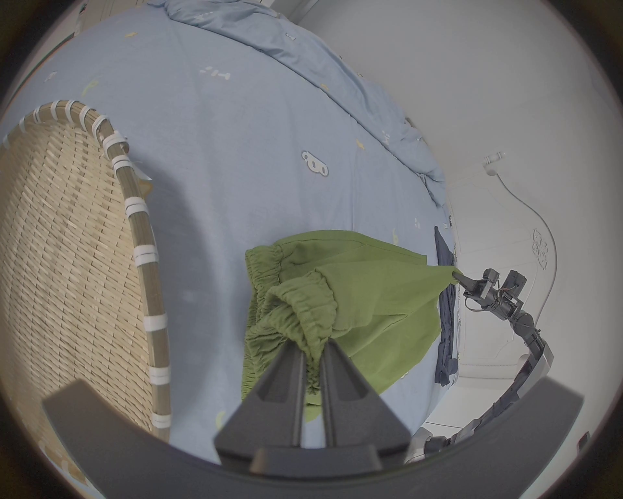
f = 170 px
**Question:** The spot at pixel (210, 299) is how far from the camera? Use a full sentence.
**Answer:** In this image, the depth of the spot at pixel (210, 299) is roughly 12.8 centimeters.

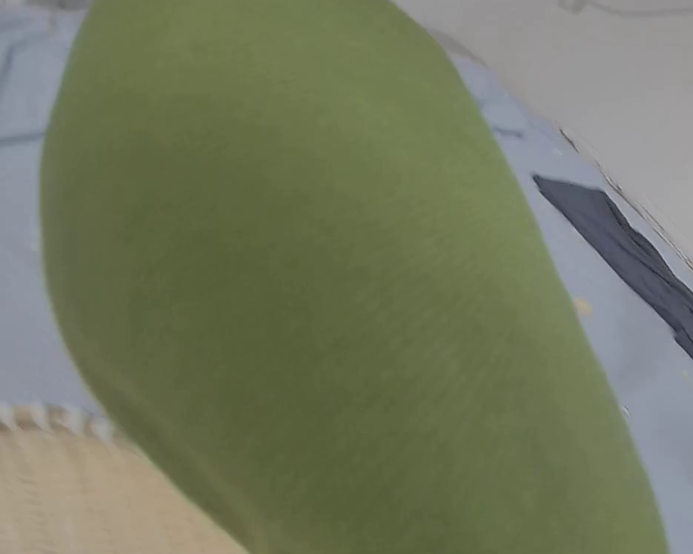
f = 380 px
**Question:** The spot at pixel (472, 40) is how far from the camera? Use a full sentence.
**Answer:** In this image, the depth of the spot at pixel (472, 40) is roughly 148.5 centimeters.

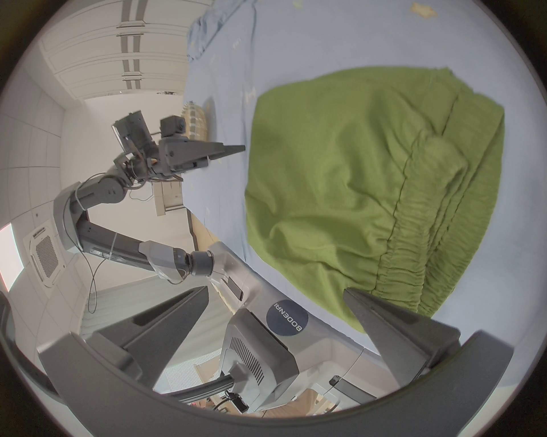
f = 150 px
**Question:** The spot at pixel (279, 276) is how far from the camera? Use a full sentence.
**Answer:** In this image, the depth of the spot at pixel (279, 276) is roughly 26.7 centimeters.

